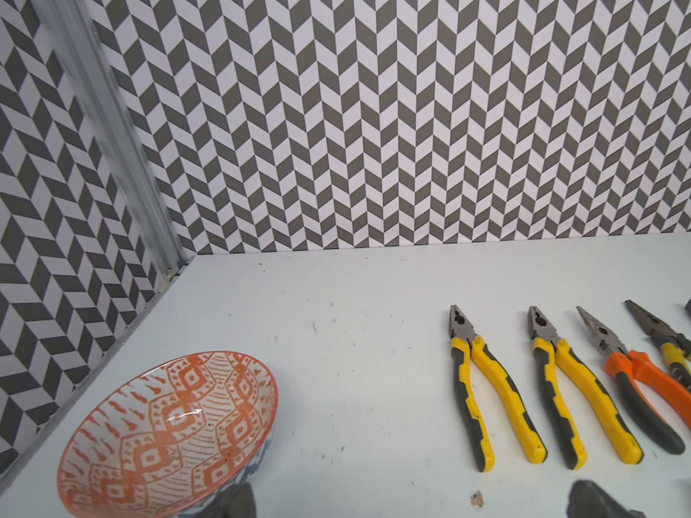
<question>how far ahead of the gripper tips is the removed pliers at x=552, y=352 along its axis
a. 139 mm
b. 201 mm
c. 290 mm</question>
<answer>b.</answer>
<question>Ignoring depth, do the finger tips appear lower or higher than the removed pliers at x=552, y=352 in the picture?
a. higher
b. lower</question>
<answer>b.</answer>
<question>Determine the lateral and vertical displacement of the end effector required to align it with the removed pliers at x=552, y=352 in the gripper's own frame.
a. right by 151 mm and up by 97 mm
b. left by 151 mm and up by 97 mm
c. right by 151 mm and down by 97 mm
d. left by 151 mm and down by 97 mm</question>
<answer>c.</answer>
